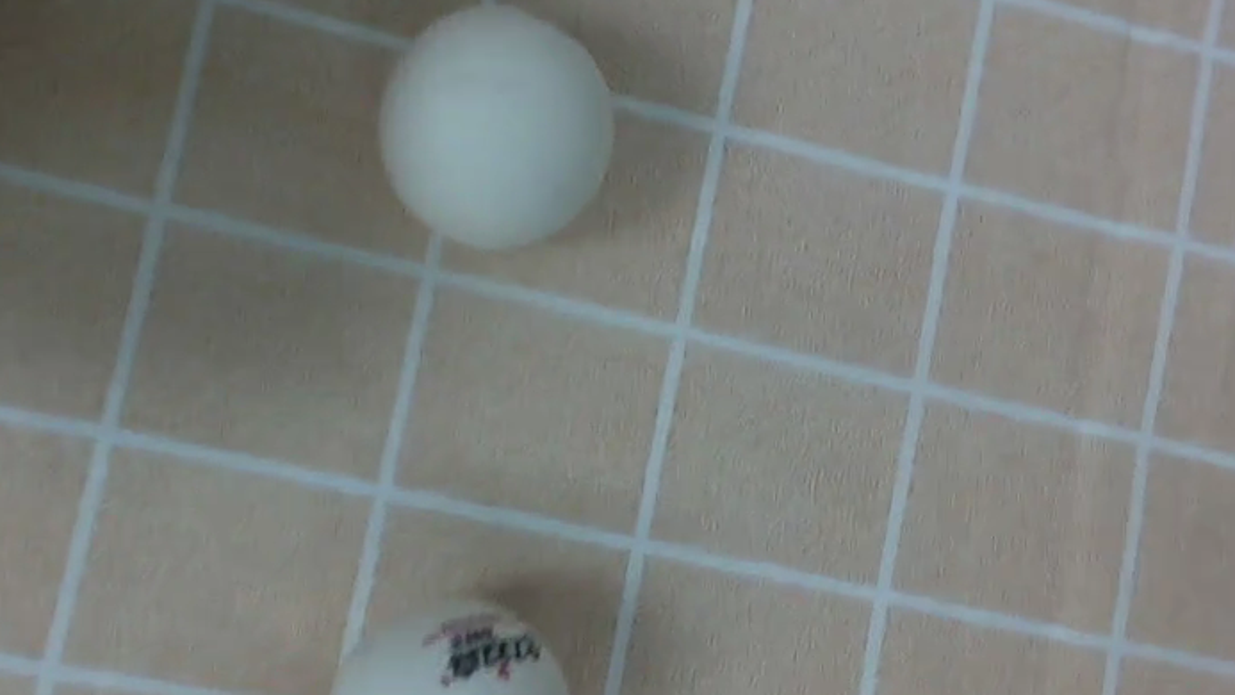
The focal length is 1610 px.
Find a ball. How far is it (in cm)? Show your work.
Pixel: (499, 106)
Edge pixels: (391, 77), (599, 181)
Size in the image = √((599 − 391)² + (181 − 77)²) = 233 px
Real size ≈ 3.8 cm
Depth = focal length × real size / size in the image = 1610 × 3.8 / 233 = 26.3 cm
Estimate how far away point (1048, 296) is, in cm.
31.8
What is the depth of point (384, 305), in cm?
28.9
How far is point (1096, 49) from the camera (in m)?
0.324
